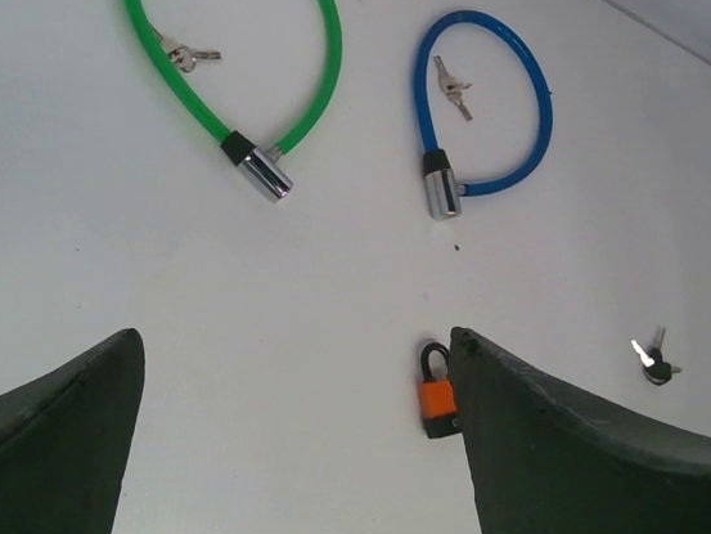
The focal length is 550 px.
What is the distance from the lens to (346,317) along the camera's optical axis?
42.9 cm

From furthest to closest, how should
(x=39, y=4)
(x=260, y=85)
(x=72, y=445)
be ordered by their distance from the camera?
(x=260, y=85) > (x=39, y=4) > (x=72, y=445)

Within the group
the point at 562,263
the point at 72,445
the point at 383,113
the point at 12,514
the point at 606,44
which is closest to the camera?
the point at 12,514

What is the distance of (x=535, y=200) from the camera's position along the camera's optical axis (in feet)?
1.911

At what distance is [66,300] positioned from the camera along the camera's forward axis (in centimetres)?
32.2

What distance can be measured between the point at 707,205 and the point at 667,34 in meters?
0.262

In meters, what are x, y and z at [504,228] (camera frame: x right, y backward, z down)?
(0.142, -0.548, -0.037)

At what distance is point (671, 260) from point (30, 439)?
0.749 metres

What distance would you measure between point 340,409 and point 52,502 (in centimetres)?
33.0

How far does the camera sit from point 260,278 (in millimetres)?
396

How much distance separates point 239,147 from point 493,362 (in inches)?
12.25

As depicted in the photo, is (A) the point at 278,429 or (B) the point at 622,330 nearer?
(A) the point at 278,429

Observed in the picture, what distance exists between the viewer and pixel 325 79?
0.462 metres

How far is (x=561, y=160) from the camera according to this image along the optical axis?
62.2 centimetres

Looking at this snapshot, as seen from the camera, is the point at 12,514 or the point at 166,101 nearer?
the point at 12,514

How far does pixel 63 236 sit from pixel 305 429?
0.208 meters

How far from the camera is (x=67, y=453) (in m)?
0.095

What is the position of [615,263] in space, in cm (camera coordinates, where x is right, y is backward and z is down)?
(28.2, -63.2, -0.4)

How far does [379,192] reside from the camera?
475 millimetres

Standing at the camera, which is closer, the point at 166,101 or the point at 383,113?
the point at 166,101

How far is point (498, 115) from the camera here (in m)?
0.581

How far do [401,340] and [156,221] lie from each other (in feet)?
0.701

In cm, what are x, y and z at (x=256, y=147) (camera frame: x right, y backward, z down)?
(-7.2, -39.5, -8.6)
